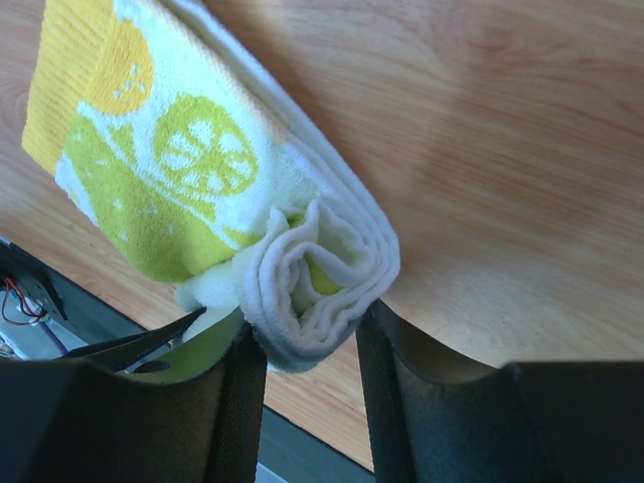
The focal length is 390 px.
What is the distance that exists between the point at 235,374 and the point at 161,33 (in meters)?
0.094

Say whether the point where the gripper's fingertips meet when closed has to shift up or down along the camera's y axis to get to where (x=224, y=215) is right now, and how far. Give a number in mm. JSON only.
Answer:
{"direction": "up", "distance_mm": 29}

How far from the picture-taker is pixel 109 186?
15.0 cm

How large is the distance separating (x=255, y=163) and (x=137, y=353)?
98 millimetres

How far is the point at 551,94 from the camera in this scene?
82mm

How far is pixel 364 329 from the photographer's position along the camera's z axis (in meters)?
0.121

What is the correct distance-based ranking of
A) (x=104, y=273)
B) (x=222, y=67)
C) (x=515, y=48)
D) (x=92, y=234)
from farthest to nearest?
(x=104, y=273) > (x=92, y=234) > (x=222, y=67) > (x=515, y=48)

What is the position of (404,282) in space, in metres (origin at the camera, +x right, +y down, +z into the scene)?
(0.030, 0.015, 0.137)

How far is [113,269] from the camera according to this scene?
27.3 centimetres

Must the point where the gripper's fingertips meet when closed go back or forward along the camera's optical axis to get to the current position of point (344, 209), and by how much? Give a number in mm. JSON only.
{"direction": "back", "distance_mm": 33}

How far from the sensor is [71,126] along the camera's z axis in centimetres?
14.4

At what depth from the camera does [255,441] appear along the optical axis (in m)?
0.103

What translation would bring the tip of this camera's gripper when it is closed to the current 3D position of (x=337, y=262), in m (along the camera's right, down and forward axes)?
(0.007, -0.014, -0.031)

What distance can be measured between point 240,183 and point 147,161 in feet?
0.122

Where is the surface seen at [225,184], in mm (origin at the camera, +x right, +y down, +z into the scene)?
(-30, -18, 129)

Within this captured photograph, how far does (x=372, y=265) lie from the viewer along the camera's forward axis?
0.120m

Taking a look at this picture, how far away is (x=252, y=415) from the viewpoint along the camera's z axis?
0.323 feet

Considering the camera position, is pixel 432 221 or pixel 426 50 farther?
pixel 432 221

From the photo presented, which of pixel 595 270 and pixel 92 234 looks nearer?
pixel 595 270

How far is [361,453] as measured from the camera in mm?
246

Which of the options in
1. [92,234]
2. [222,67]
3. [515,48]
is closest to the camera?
[515,48]

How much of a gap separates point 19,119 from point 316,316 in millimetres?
206

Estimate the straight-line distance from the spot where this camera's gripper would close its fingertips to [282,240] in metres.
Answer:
0.042

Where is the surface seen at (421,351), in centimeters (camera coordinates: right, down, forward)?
(2.2, 2.4, 8.2)

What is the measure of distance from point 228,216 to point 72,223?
0.183 metres

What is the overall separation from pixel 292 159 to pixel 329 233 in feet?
0.082
